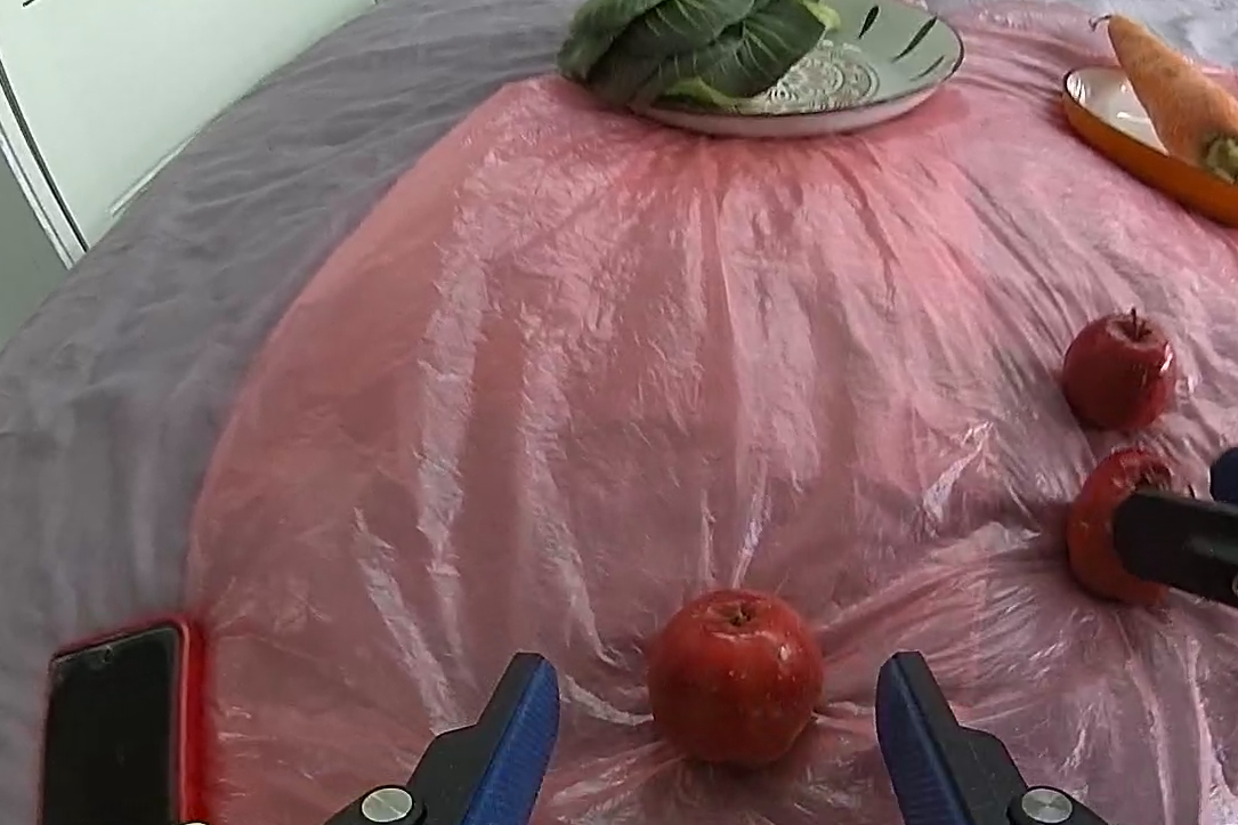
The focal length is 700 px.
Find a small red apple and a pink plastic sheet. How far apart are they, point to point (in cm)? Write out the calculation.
Small red apple: at (736, 666), depth ≈ 11.4 cm
Pink plastic sheet: at (608, 369), depth ≈ 17.2 cm
Gap across the image ≈ 6.6 cm
Depth gap = 17.2 - 11.4 = 5.8 cm
Total distance = sqrt(gap across the image^2 + depth gap^2) = sqrt(6.6^2 + 5.8^2) = 8.8 cm
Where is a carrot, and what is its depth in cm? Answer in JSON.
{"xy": [1198, 121], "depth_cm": 23.4}
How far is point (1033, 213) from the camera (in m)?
0.221
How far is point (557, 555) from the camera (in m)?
0.147
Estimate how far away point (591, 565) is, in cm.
14.6
